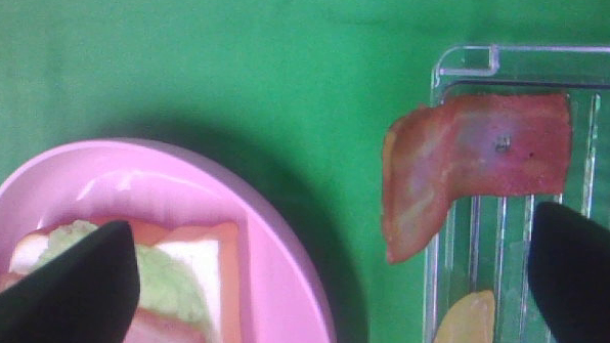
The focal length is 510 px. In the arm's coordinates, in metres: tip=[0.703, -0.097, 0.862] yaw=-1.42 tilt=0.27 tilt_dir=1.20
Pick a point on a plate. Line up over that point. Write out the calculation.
Plate: at (158, 182)
Going straight down, the gripper lands at: (380, 122)
Offset right in the picture ≈ -0.116 m
Offset up in the picture ≈ -0.040 m
Picture right, in the arm's axes = (cos(yaw), sin(yaw)) = (cos(-1.42), sin(-1.42)) = (0.150, -0.989)
Picture up, in the arm's axes = (-sin(yaw), cos(yaw)) = (0.989, 0.150)
Move = offset right × picture right + offset up × picture up = -0.116 × (0.150, -0.989) + (-0.040) × (0.989, 0.150) = (-0.057, 0.109) m
Target = tip + move = (0.703, -0.097) + (-0.057, 0.109) = (0.646, 0.012) m
Length of the move = √((-0.057)² + 0.109²) = 0.123 m
Already lined up (within 0.02 m)? 0.123 ≥ 0.02, so no
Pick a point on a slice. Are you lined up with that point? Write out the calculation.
Slice: at (477, 144)
Going straight down, the gripper lands at: (380, 122)
Offset right in the picture ≈ 0.043 m
Offset up in the picture ≈ -0.003 m
Picture right, in the arm's axes = (cos(yaw), sin(yaw)) = (cos(-1.42), sin(-1.42)) = (0.150, -0.989)
Picture up, in the arm's axes = (-sin(yaw), cos(yaw)) = (0.989, 0.150)
Move = offset right × picture right + offset up × picture up = 0.043 × (0.150, -0.989) + (-0.003) × (0.989, 0.150) = (0.003, -0.043) m
Target = tip + move = (0.703, -0.097) + (0.003, -0.043) = (0.706, -0.140) m
Length of the move = √(0.003² + (-0.043)²) = 0.043 m
Lined up (within 0.02 m)? 0.043 ≥ 0.02, so no
